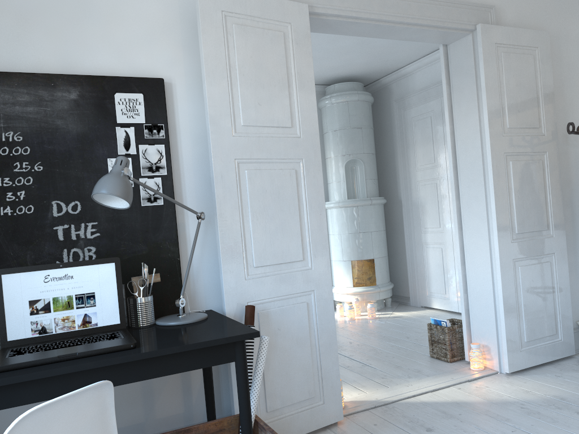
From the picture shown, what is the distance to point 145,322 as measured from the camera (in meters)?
2.14

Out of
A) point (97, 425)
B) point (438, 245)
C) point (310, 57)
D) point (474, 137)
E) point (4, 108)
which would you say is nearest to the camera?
point (97, 425)

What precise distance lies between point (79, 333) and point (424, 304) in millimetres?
4617

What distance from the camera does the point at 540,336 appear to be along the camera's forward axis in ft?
11.4

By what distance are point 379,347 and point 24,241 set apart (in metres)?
3.04

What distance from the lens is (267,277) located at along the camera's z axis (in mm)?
2570

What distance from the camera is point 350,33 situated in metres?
3.20

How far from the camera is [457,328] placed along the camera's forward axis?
377 centimetres

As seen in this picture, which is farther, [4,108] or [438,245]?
[438,245]

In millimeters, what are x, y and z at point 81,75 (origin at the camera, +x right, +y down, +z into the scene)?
(-956, -692, 2301)

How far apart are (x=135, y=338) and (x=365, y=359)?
2.49m

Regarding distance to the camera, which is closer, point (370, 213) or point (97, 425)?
point (97, 425)

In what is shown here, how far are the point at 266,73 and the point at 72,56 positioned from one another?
0.93 metres

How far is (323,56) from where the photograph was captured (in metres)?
5.17

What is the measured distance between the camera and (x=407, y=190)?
597cm

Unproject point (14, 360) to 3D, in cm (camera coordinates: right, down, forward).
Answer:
(-89, 44, 163)

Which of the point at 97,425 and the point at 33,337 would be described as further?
the point at 33,337

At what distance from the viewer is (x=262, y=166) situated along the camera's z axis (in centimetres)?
259

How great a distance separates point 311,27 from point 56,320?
85.9 inches

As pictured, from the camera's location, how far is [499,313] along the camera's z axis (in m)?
3.39

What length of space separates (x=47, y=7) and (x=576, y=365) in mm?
3812

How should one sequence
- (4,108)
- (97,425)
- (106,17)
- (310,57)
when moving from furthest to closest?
(310,57) > (106,17) > (4,108) > (97,425)

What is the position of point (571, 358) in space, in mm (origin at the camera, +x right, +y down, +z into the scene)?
(2019, 948, 3591)
